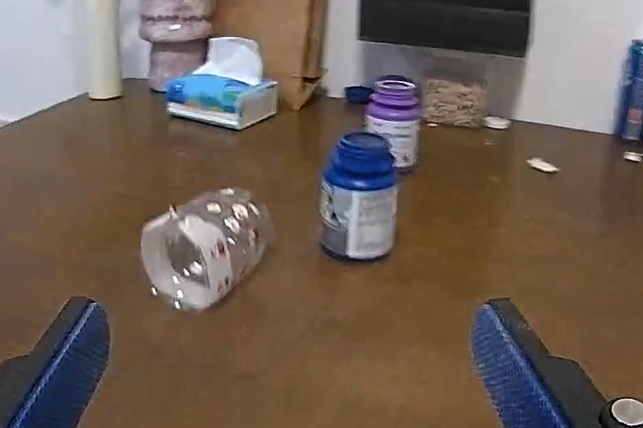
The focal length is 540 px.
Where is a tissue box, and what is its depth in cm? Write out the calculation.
Position in the image: (237, 109)
Endpoints: (167, 102), (276, 105)
Span in pixels = √((276 - 167)² + (105 - 102)²) = 109 px
Real span ≈ 16.3 cm
Depth = focal length × real span / span in pixels = 540 × 16.3 / 109 = 80.8 cm
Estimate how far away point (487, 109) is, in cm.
86.5
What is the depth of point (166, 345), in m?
0.337
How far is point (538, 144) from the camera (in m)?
0.735
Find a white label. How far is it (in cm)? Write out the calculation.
Position in the image: (359, 221)
Endpoints: (321, 219), (394, 223)
Span in pixels = √((394 - 321)² + (223 - 219)²) = 73 px
Real span ≈ 6.0 cm
Depth = focal length × real span / span in pixels = 540 × 6.0 / 73 = 44.4 cm
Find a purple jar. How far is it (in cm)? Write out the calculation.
Position in the image: (394, 109)
Endpoints: (366, 125), (419, 125)
Span in pixels = 419 - 366 = 53 px
Real span ≈ 6.2 cm
Depth = focal length × real span / span in pixels = 540 × 6.2 / 53 = 63.2 cm
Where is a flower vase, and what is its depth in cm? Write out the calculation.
Position in the image: (177, 2)
Endpoints: (139, 24), (211, 24)
Span in pixels = 211 - 139 = 72 px
Real span ≈ 12.6 cm
Depth = focal length × real span / span in pixels = 540 × 12.6 / 72 = 94.5 cm
